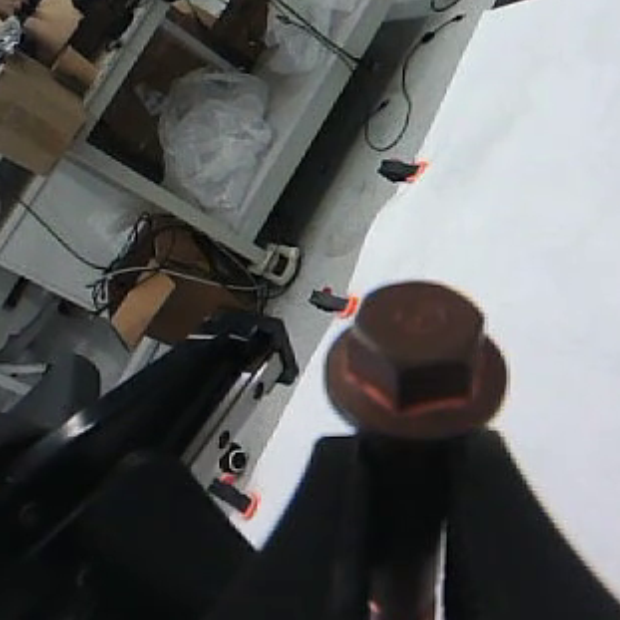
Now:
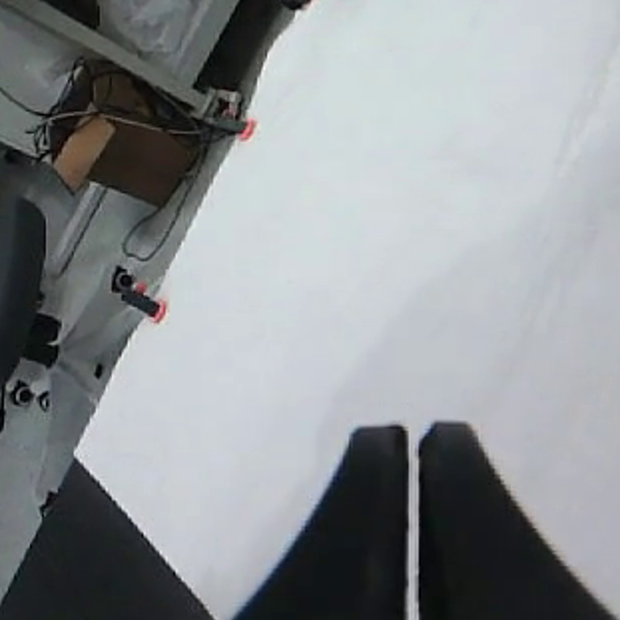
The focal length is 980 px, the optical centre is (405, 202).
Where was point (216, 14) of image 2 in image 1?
[279, 171]
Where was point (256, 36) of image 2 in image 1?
[317, 194]
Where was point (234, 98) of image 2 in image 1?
[293, 254]
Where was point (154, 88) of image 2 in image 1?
[215, 244]
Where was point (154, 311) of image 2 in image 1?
[244, 506]
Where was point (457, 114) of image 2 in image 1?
[596, 302]
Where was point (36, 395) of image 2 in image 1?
hidden
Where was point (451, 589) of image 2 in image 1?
on the gripper
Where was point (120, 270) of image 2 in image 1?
hidden
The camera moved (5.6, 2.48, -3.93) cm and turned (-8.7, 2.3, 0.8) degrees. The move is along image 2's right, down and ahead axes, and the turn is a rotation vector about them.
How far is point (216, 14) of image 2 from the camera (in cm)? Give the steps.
In image 1: (279, 171)
Lens distortion: small
With the camera's turn undone = (279, 171) rotated by (8.7, -2.3, -0.8) degrees = (235, 22)
Disparity in x = 235 - 216 = 19 px
Pixels from centre = 235 - 405 = -170 px
Depth = (focal length * move right - pixels from centre * move ahead) / disparity = (980 * 5.6 - (-170) * (-3.93)) / 19 = (5488 - 668.1) / 19 = 4819.9 / 19 = 253.7 cm
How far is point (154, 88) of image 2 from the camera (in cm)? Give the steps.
In image 1: (215, 244)
Lens distortion: small
With the camera's turn undone = (215, 244) rotated by (8.7, -2.3, -0.8) degrees = (172, 97)
Disparity in x = 172 - 154 = 18 px
Pixels from centre = 172 - 405 = -233 px
Depth = (focal length * move right - pixels from centre * move ahead) / disparity = (980 * 5.6 - (-233) * (-3.93)) / 18 = (5488 - 915.69) / 18 = 4572.31 / 18 = 254.0 cm
